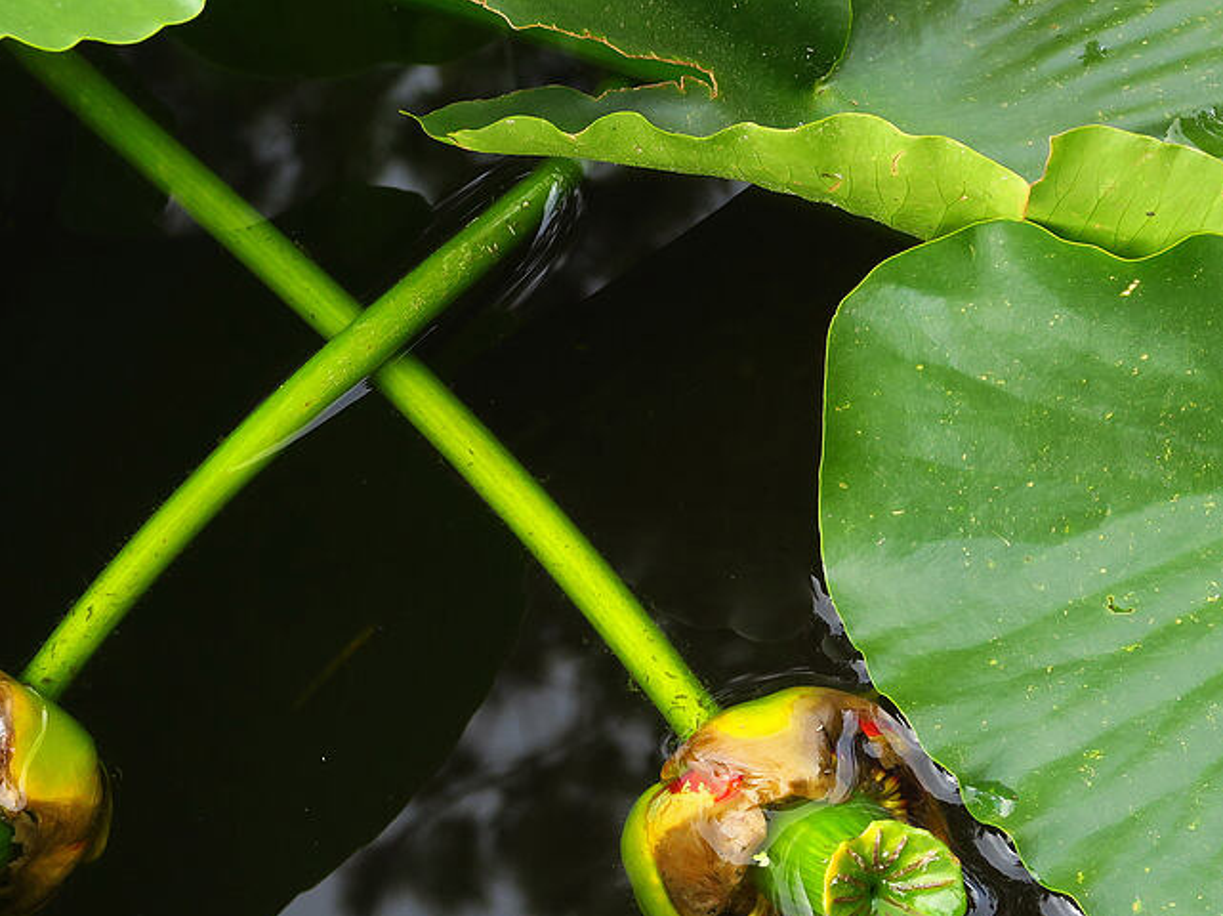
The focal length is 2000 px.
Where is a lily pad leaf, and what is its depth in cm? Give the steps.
Location: (762, 155)
Opposite edges: (418, 121), (1208, 161)
Span in pixels = √((1208 - 418)² + (161 - 121)²) = 791 px
True span ≈ 12.4 cm
Depth = focal length × true span / span in pixels = 2000 × 12.4 / 791 = 31.4 cm
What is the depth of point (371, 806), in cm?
40.8
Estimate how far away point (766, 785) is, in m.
0.328
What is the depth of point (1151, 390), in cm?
30.8
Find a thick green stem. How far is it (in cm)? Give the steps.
Location: (392, 380)
Opposite edges: (20, 54), (701, 724)
Span in pixels = √((701 - 20)² + (724 - 54)²) = 955 px
True span ≈ 17.4 cm
Depth = focal length × true span / span in pixels = 2000 × 17.4 / 955 = 36.4 cm
